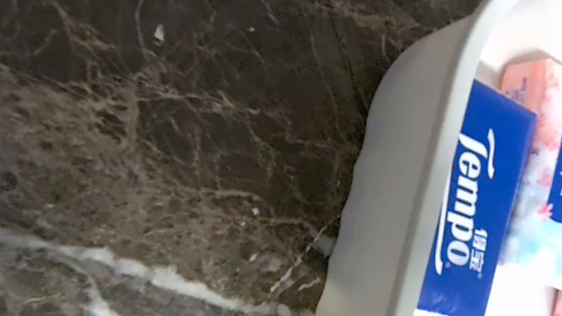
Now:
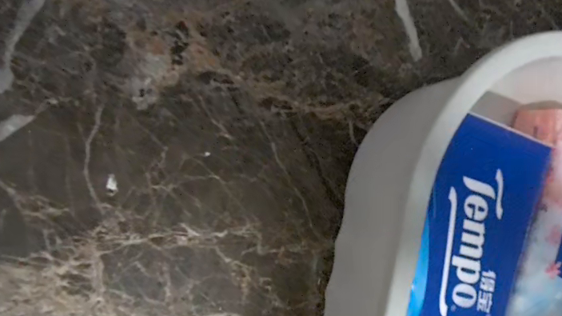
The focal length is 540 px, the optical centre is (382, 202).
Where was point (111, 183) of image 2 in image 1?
[159, 33]
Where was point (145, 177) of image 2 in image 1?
[192, 35]
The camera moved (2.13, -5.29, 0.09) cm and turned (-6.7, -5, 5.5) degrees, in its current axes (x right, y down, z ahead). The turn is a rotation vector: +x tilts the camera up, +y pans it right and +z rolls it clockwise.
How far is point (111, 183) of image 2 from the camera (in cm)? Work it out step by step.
In image 1: (159, 33)
Lens distortion: small, but non-square pixels can throw off triangulation
Depth ~ 15.3 cm
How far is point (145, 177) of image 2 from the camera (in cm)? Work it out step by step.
In image 1: (192, 35)
Lens distortion: small, but non-square pixels can throw off triangulation
Depth ~ 15.7 cm
